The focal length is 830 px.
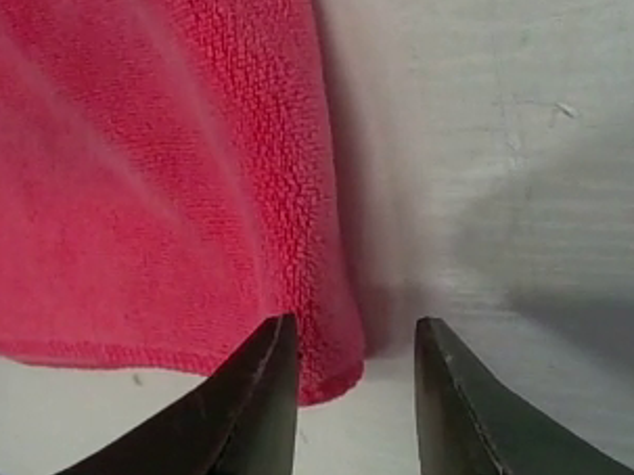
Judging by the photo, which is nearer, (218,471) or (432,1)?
(218,471)

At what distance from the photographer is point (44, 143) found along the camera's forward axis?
0.716 ft

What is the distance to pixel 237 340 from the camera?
0.624 ft

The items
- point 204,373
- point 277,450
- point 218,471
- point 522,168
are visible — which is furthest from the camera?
point 204,373

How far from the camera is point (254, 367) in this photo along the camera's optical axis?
4.58 inches

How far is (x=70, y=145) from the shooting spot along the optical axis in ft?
0.692

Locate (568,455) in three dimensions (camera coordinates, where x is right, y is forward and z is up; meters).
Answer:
(0.027, 0.085, -0.023)

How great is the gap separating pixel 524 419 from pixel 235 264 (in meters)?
0.096

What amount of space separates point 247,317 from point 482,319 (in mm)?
53

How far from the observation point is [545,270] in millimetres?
151

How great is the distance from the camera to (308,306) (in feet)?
0.530

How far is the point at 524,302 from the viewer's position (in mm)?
156

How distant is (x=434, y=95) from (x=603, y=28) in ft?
0.115

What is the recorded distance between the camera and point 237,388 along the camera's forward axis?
10.8cm

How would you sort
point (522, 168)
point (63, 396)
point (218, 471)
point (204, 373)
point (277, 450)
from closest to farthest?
1. point (218, 471)
2. point (277, 450)
3. point (522, 168)
4. point (204, 373)
5. point (63, 396)

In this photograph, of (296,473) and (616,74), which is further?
(296,473)

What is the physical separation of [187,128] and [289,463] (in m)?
0.078

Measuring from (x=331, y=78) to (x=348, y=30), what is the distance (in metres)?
0.011

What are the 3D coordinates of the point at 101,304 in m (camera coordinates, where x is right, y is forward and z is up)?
(-0.058, 0.226, -0.018)

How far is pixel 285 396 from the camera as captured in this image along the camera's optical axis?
4.96 inches

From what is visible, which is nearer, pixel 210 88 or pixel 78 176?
pixel 210 88

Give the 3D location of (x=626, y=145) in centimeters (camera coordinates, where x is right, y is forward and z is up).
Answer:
(5.2, 13.4, 1.5)
